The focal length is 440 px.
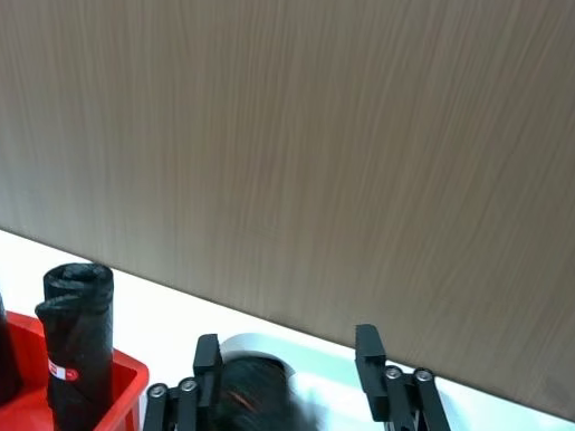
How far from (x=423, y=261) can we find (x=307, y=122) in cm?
17.3

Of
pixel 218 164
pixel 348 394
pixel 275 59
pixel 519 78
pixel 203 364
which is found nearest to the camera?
pixel 203 364

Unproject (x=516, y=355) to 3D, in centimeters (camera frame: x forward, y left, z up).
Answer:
(43.8, -22.6, -13.8)

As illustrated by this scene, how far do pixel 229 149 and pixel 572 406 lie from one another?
0.430 meters

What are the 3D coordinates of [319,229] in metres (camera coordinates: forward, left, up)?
(0.444, -0.032, -0.014)

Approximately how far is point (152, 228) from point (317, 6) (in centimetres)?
31.0

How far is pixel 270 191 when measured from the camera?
0.442 meters

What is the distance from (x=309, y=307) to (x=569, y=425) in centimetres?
28.9

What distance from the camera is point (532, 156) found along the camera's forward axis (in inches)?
13.60

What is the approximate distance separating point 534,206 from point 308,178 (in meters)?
0.194

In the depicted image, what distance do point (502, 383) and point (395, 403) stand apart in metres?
0.399

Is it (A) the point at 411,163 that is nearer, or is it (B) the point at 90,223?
(A) the point at 411,163

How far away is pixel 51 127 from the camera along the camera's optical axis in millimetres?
493

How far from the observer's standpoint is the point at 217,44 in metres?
0.388

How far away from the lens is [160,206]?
1.634ft

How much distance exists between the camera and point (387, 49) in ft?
1.126

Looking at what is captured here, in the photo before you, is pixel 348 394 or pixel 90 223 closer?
pixel 348 394

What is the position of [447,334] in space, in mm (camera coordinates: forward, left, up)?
(453, -163, -122)

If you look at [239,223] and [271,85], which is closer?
[271,85]

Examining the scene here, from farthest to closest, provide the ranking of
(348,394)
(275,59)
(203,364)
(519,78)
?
1. (275,59)
2. (348,394)
3. (519,78)
4. (203,364)

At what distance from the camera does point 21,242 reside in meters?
0.585

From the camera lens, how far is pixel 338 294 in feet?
1.561

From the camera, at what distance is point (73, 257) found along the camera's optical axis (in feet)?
1.894
